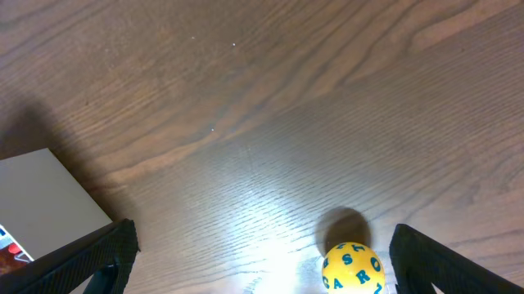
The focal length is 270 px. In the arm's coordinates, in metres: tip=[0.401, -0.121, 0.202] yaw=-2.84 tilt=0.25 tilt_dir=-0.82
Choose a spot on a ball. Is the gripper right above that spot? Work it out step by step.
Ball: at (353, 268)
Spot straight below the gripper: (281, 139)
Gap right in the image ~ 0.077 m
Gap up in the image ~ -0.122 m
Image right, in the arm's axes = (cos(yaw), sin(yaw)) = (cos(-2.84), sin(-2.84)) = (-0.955, -0.297)
Image up, in the arm's axes = (-sin(yaw), cos(yaw)) = (0.297, -0.955)
Move = gap right * image right + gap up * image up = 0.077 * (-0.955, -0.297) + (-0.122) * (0.297, -0.955) = (-0.110, 0.094) m
Target = tip + move = (0.401, -0.121) + (-0.110, 0.094) = (0.291, -0.027) m
Distance to move = sqrt((-0.110)**2 + 0.094**2) = 0.145 m
Lined up (within 0.02 m)? 0.145 >= 0.02, so no
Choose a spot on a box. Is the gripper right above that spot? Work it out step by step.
Box: at (45, 200)
Spot straight below the gripper: (281, 139)
Gap right in the image ~ -0.267 m
Gap up in the image ~ -0.069 m
Image right, in the arm's axes = (cos(yaw), sin(yaw)) = (cos(-2.84), sin(-2.84)) = (-0.955, -0.297)
Image up, in the arm's axes = (-sin(yaw), cos(yaw)) = (0.297, -0.955)
Move = gap right * image right + gap up * image up = -0.267 * (-0.955, -0.297) + (-0.069) * (0.297, -0.955) = (0.234, 0.145) m
Target = tip + move = (0.401, -0.121) + (0.234, 0.145) = (0.635, 0.024) m
Distance to move = sqrt(0.234**2 + 0.145**2) = 0.275 m
Lined up (within 0.02 m)? 0.275 >= 0.02, so no
